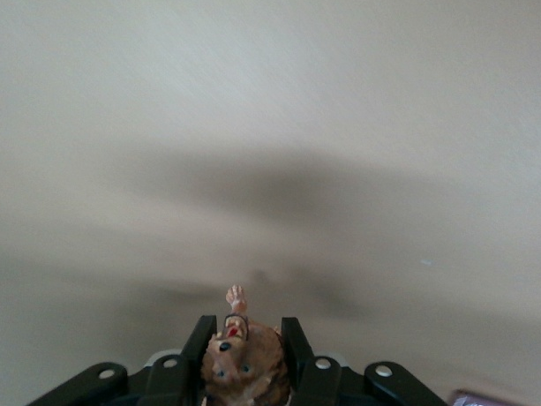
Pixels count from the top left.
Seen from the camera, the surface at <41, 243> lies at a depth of 21.4 cm.
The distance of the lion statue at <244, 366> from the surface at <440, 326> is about 17.8 cm.
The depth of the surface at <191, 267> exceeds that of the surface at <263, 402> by 10.9 cm.
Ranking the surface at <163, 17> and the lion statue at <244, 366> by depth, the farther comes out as the surface at <163, 17>.
